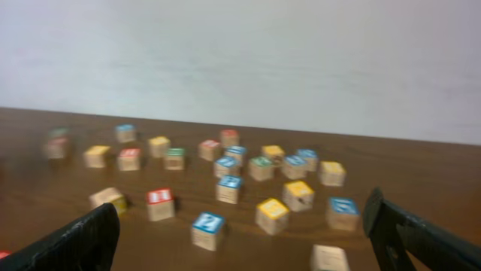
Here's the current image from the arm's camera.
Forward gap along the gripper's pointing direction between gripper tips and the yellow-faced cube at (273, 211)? 17.5 centimetres
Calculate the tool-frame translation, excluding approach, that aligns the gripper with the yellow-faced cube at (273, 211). 4.4 centimetres to the right and 15.2 centimetres down
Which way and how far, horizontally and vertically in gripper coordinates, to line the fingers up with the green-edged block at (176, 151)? 11.7 centimetres to the left and 14.6 centimetres down
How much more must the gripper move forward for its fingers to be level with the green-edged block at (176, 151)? 32.6 centimetres
